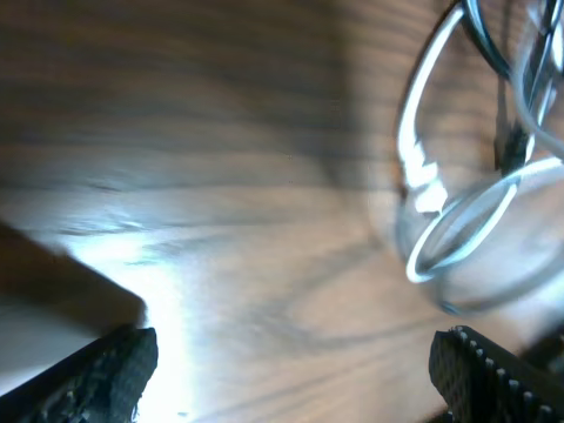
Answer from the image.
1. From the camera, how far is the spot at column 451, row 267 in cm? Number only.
18.7
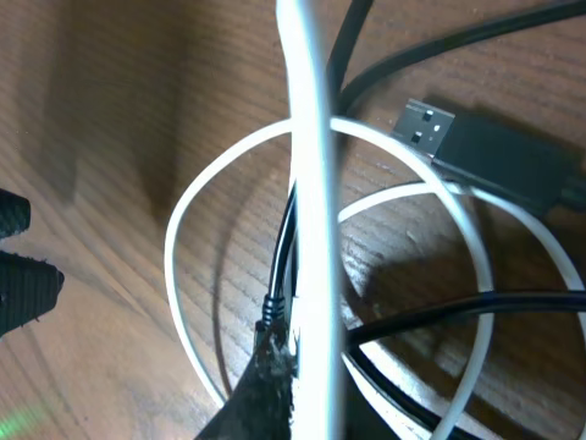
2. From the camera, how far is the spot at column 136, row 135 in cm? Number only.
15.9
